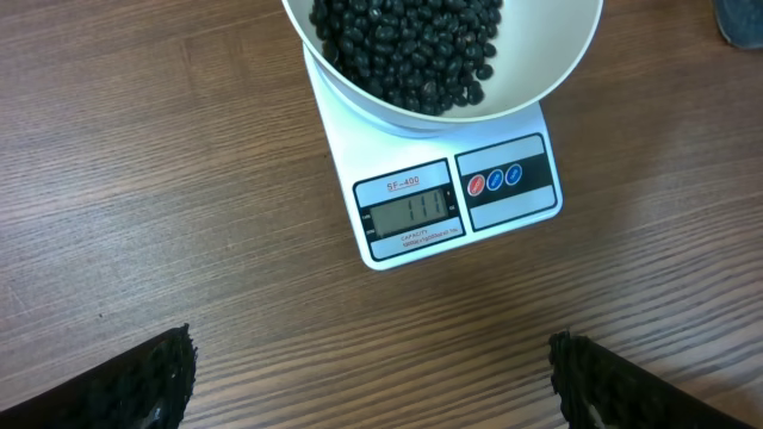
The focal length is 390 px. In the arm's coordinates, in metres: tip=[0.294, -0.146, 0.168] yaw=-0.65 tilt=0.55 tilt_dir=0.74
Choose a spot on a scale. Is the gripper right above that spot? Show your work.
Scale: at (444, 190)
Where the gripper would land: (353, 284)
Error right in the picture ≈ 0.060 m
Error up in the picture ≈ 0.066 m
Picture right, in the arm's axes = (cos(yaw), sin(yaw)) = (cos(-0.65), sin(-0.65)) = (0.796, -0.605)
Picture up, in the arm's axes = (-sin(yaw), cos(yaw)) = (0.605, 0.796)
Move = error right × picture right + error up × picture up = 0.060 × (0.796, -0.605) + 0.066 × (0.605, 0.796) = (0.088, 0.016) m
Target = tip + move = (0.294, -0.146) + (0.088, 0.016) = (0.382, -0.130) m
Distance to move = √(0.088² + 0.016²) = 0.089 m
Lined up (within 0.02 m)? 0.089 ≥ 0.02, so no
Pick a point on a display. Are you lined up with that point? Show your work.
Display: at (420, 209)
Where the gripper would land: (353, 284)
Error right in the picture ≈ 0.044 m
Error up in the picture ≈ 0.052 m
Picture right, in the arm's axes = (cos(yaw), sin(yaw)) = (cos(-0.65), sin(-0.65)) = (0.796, -0.605)
Picture up, in the arm's axes = (-sin(yaw), cos(yaw)) = (0.605, 0.796)
Move = error right × picture right + error up × picture up = 0.044 × (0.796, -0.605) + 0.052 × (0.605, 0.796) = (0.066, 0.015) m
Target = tip + move = (0.294, -0.146) + (0.066, 0.015) = (0.360, -0.131) m
Distance to move = √(0.066² + 0.015²) = 0.068 m
Lined up (within 0.02 m)? 0.068 ≥ 0.02, so no
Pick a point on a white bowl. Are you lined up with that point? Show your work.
White bowl: at (546, 28)
Where the gripper would land: (353, 284)
Error right in the picture ≈ 0.110 m
Error up in the picture ≈ 0.156 m
Picture right, in the arm's axes = (cos(yaw), sin(yaw)) = (cos(-0.65), sin(-0.65)) = (0.796, -0.605)
Picture up, in the arm's axes = (-sin(yaw), cos(yaw)) = (0.605, 0.796)
Move = error right × picture right + error up × picture up = 0.110 × (0.796, -0.605) + 0.156 × (0.605, 0.796) = (0.182, 0.058) m
Target = tip + move = (0.294, -0.146) + (0.182, 0.058) = (0.476, -0.088) m
Distance to move = √(0.182² + 0.058²) = 0.191 m
Lined up (within 0.02 m)? 0.191 ≥ 0.02, so no
